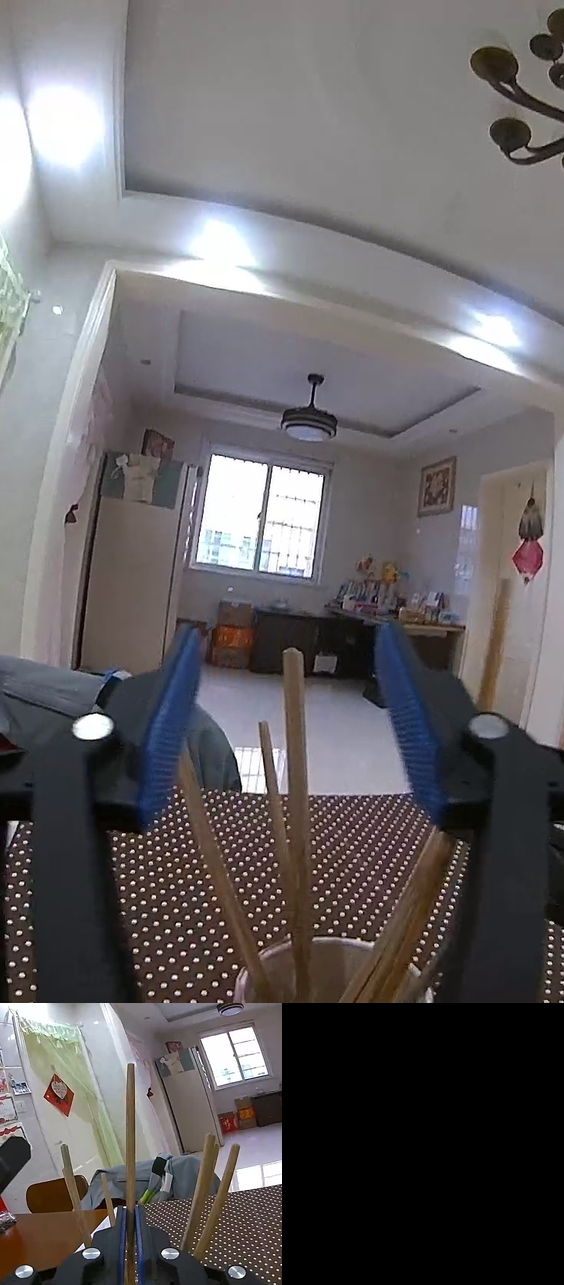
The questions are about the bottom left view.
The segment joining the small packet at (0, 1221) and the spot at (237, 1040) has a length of 4.69 m.
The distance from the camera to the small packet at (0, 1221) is 0.70 m.
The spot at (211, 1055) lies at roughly 4.07 m from the camera.
